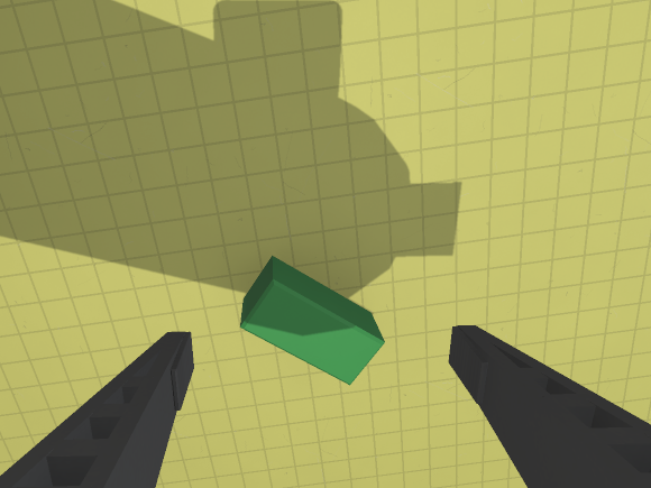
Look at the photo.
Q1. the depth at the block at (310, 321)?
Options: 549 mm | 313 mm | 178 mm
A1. 178 mm

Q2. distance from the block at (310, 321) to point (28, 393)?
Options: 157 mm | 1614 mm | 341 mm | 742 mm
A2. 157 mm

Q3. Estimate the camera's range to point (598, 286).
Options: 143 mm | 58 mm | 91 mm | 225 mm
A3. 225 mm

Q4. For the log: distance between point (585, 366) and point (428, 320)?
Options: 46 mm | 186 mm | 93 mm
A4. 93 mm

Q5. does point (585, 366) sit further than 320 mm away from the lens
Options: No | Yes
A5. No

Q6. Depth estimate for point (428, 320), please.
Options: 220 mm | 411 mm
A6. 220 mm

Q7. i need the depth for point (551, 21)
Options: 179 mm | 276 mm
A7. 179 mm

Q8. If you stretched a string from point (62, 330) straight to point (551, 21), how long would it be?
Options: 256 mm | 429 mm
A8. 256 mm

